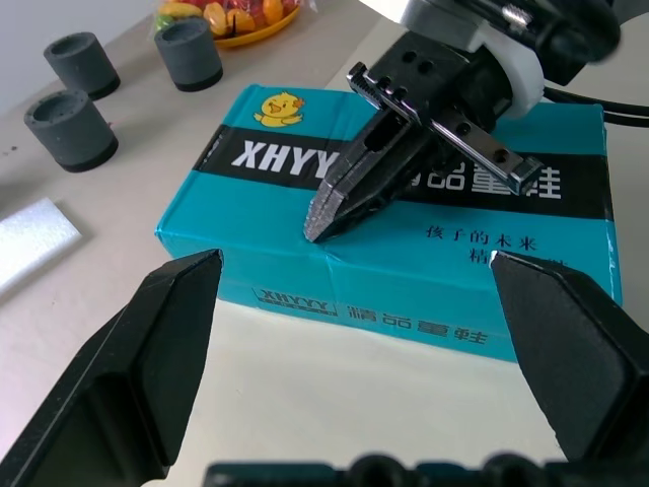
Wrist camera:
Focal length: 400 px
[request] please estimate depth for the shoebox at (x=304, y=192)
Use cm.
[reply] About 21.6 cm.
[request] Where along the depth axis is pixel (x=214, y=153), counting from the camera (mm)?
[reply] Roughly 247 mm.
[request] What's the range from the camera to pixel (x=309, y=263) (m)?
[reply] 0.196 m or so.
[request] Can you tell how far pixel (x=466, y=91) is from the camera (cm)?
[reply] Approximately 16.4 cm.
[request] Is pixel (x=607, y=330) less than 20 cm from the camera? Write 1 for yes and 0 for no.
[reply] 1
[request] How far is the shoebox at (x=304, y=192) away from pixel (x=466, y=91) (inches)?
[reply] approx 3.7 in
